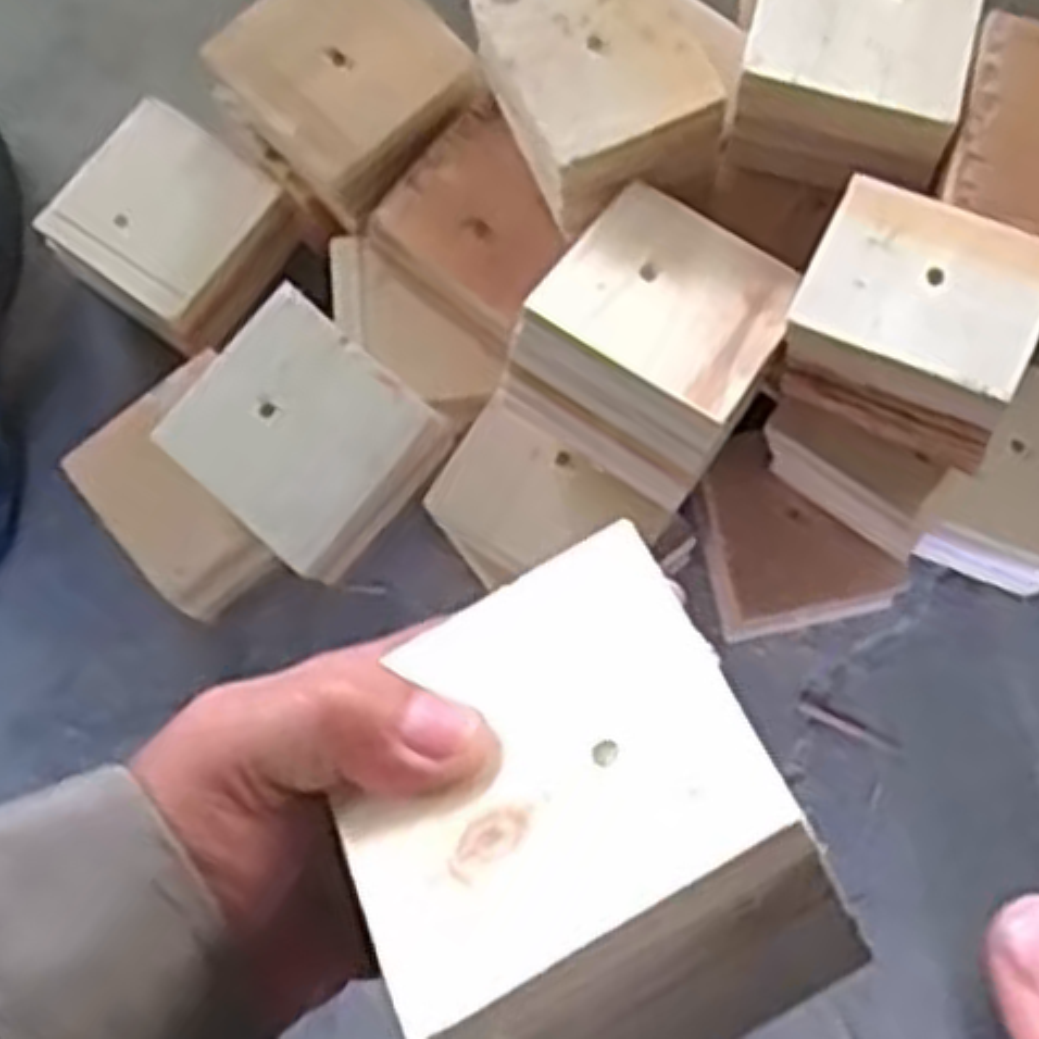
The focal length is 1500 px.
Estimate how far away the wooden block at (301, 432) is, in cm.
67.6
